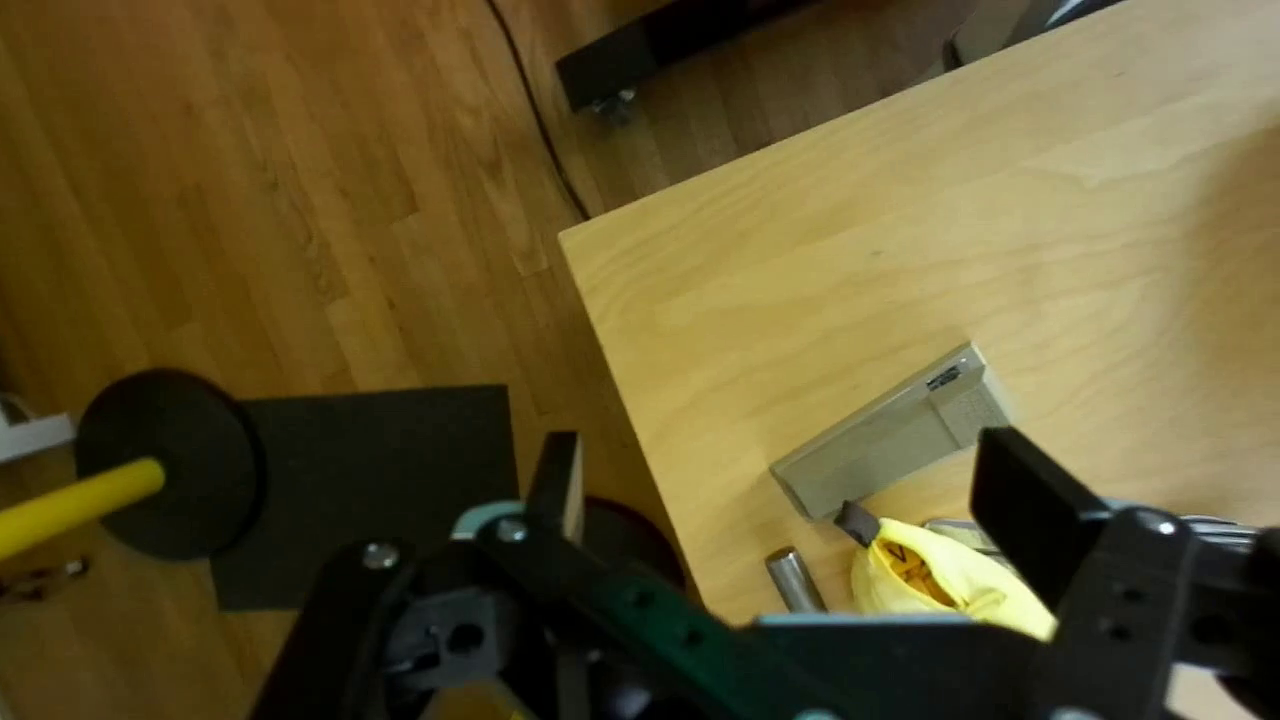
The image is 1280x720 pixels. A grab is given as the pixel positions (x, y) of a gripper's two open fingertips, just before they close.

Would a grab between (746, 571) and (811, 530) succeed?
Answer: Yes

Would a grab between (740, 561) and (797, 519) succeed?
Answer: No

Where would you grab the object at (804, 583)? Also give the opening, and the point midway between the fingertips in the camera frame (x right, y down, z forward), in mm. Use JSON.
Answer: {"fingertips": [[762, 587], [823, 558]], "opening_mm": 43, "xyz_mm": [93, 131, 461]}

